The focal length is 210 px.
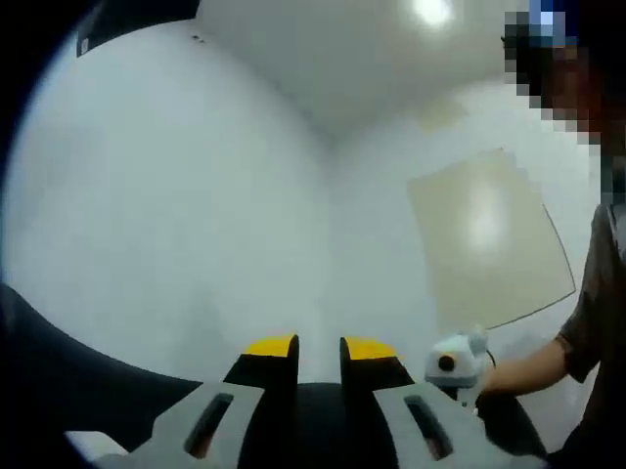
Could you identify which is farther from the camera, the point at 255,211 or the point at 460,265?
the point at 255,211

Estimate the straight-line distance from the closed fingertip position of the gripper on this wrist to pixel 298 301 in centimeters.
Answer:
73.2

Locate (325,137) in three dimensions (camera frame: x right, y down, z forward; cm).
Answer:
(4.7, -80.1, 144.9)

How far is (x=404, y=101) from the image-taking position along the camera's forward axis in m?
1.06

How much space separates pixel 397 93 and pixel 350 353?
1467 mm

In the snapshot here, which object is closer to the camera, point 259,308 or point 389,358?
point 389,358

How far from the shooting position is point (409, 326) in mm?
662

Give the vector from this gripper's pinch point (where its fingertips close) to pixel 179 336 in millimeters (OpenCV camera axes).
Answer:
(-380, 210, 303)

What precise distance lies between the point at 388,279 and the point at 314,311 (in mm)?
347

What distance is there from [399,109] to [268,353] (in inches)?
59.87

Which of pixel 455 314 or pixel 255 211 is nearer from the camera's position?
pixel 455 314

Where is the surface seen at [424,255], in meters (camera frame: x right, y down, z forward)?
(0.417, 0.055, 0.740)

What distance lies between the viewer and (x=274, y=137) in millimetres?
1009

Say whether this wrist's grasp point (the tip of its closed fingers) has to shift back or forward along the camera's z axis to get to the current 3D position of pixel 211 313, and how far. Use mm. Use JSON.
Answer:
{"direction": "forward", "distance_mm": 408}

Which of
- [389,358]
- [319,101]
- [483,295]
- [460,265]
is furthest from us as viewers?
[319,101]

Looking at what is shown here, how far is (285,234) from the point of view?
879 millimetres

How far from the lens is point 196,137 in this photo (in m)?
0.63

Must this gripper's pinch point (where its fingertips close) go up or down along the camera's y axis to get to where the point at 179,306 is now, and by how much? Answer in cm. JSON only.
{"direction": "down", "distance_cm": 13.0}

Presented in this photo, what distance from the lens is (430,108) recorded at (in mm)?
979

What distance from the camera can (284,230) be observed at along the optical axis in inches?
34.64

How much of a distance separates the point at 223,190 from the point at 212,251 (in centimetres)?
23.9

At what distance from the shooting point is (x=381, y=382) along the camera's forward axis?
0.06 m

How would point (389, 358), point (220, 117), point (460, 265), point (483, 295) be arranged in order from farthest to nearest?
1. point (220, 117)
2. point (460, 265)
3. point (483, 295)
4. point (389, 358)

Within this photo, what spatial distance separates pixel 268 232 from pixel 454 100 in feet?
4.65

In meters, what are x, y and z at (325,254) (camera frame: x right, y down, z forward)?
(0.031, 0.066, 1.051)

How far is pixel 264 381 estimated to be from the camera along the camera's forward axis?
2.47 inches

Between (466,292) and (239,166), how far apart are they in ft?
3.28
